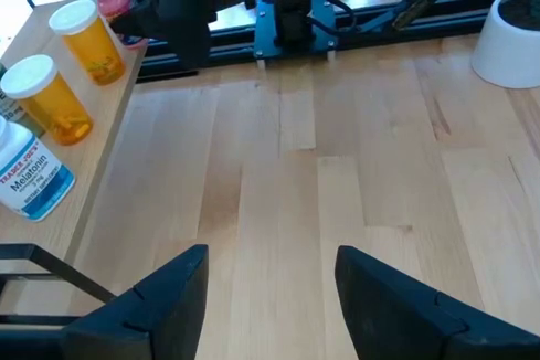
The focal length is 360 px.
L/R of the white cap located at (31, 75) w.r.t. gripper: left
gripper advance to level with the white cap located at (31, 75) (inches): 8
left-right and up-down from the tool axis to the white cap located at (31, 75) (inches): 7 to the left; 2 up
